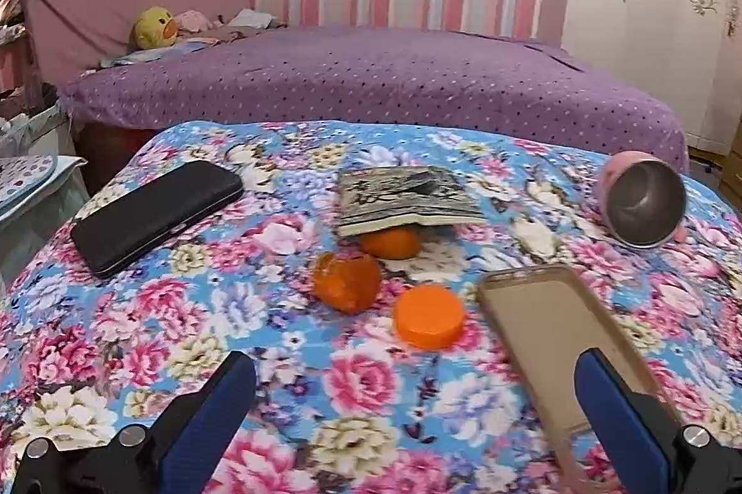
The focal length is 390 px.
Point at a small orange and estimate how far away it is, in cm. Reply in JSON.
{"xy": [390, 241], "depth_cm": 25.5}
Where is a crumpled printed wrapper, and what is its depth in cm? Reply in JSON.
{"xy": [406, 205], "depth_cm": 25.5}
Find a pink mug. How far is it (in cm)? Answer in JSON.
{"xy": [643, 206], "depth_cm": 31.7}
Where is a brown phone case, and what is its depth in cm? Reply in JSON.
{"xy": [565, 349], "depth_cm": 20.1}
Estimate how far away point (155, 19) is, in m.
1.279
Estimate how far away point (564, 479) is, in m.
0.140
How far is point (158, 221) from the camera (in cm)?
25.3
